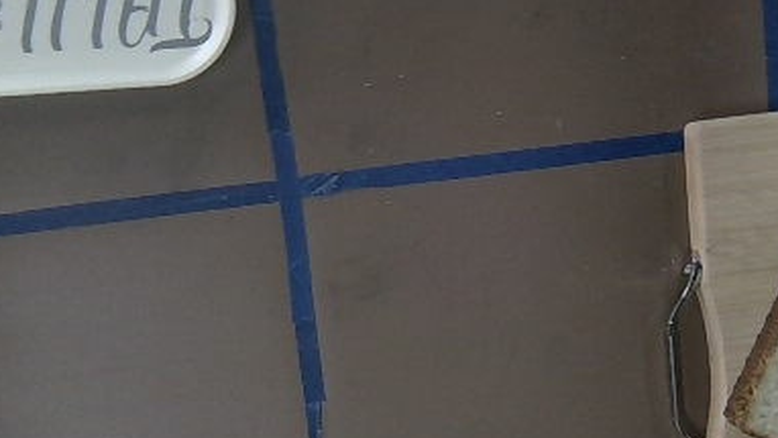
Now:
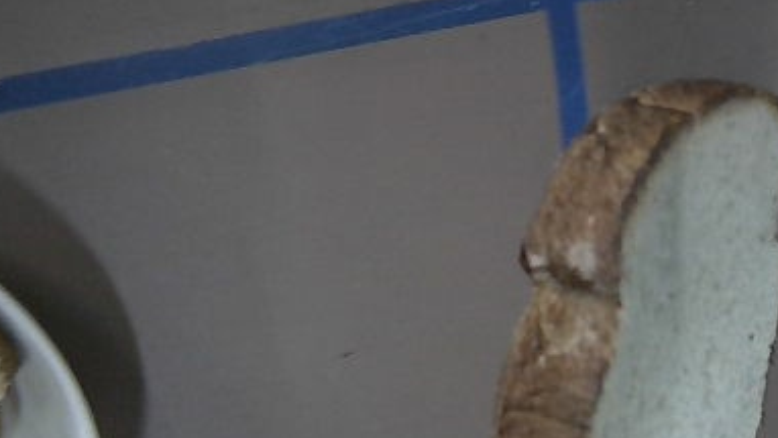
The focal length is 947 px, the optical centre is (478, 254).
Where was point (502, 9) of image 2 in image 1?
[247, 199]
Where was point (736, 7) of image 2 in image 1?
[424, 208]
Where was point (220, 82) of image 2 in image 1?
[38, 238]
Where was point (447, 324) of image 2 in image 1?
[200, 430]
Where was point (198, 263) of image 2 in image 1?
[11, 367]
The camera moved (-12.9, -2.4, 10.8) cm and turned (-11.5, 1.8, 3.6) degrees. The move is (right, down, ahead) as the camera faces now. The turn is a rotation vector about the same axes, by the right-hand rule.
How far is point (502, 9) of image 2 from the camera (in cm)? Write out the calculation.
Match in image 1: (247, 199)
Lens distortion: small
Without the rotation = (247, 199) rotated by (11.5, -1.8, -3.6) degrees = (198, 19)
Disparity in x = 198 − 502 = -304 px
Pixels from centre = 198 − 478 = -280 px
Depth = (focal length × move right − pixels from centre × move ahead) / disparity = (947 × (-12.9) − (-280) × 10.8) / (-304) = (-12216.3 − (-3024)) / (-304) = -9192.3 / (-304) = 30.2 cm
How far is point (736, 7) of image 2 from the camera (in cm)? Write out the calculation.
Match in image 1: (424, 208)
Lens distortion: small
Without the rotation = (424, 208) rotated by (11.5, -1.8, -3.6) degrees = (383, 17)
Disparity in x = 383 − 736 = -353 px
Pixels from centre = 383 − 478 = -95 px
Depth = (focal length × move right − pixels from centre × move ahead) / disparity = (947 × (-12.9) − (-95) × 10.8) / (-353) = (-12216.3 − (-1026)) / (-353) = -11190.3 / (-353) = 31.7 cm
